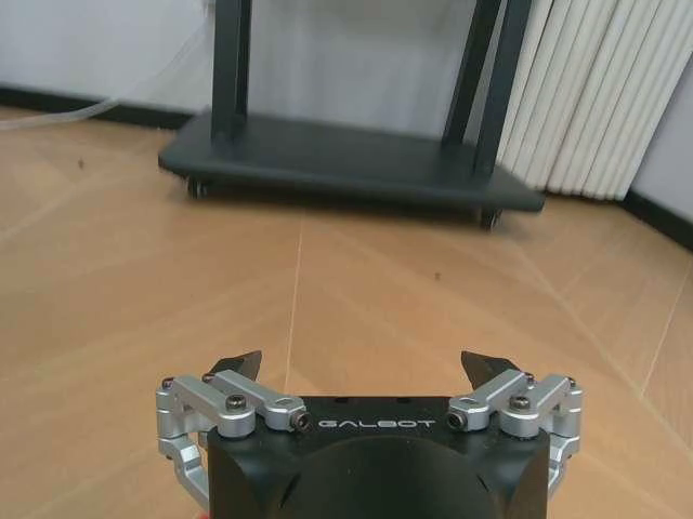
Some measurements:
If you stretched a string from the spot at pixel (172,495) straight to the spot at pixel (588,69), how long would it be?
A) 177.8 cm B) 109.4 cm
B
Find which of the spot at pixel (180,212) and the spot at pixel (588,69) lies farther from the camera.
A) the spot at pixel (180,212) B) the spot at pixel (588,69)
B
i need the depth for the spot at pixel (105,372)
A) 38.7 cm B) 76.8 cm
A
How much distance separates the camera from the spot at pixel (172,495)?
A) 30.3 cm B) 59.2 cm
A
